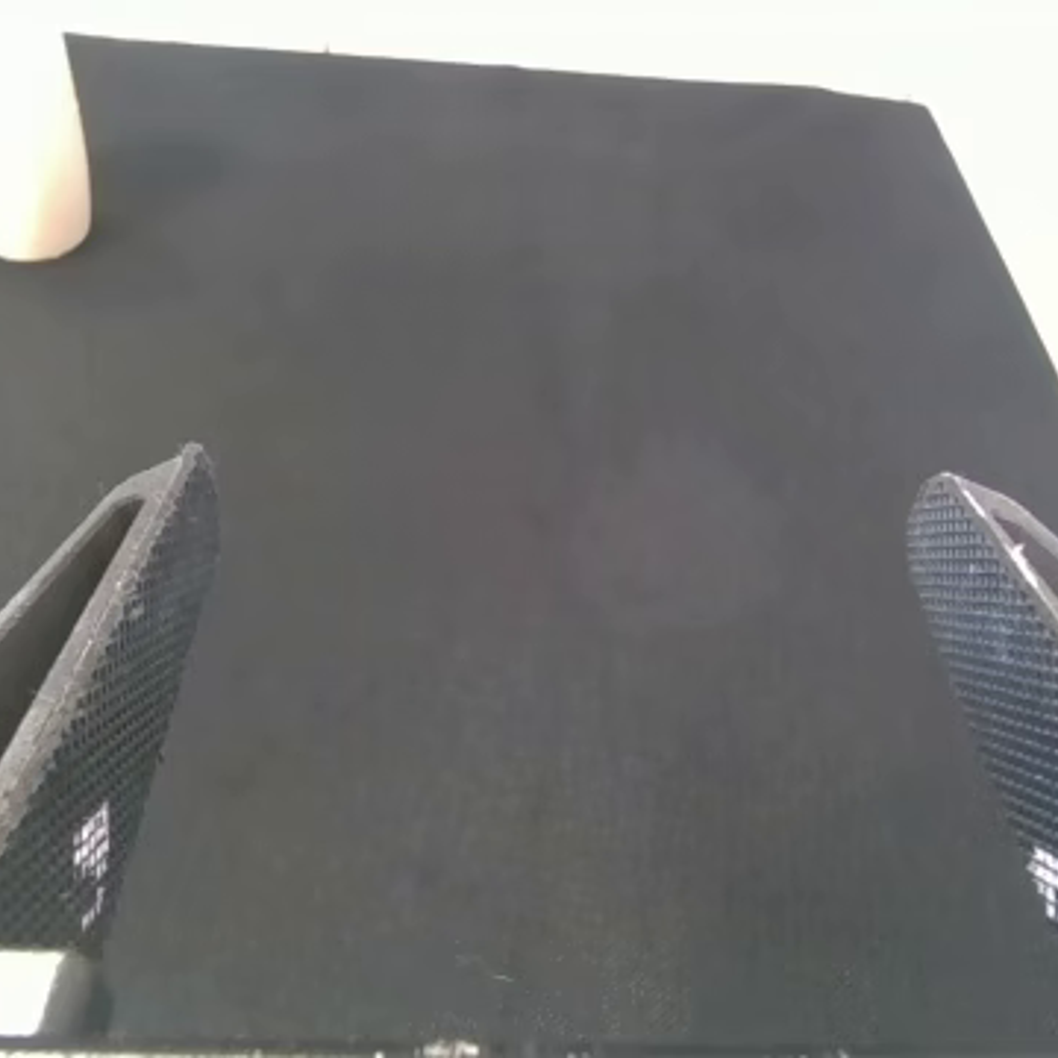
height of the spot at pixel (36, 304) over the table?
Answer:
0.0 centimeters
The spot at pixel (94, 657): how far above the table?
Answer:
20.2 centimeters
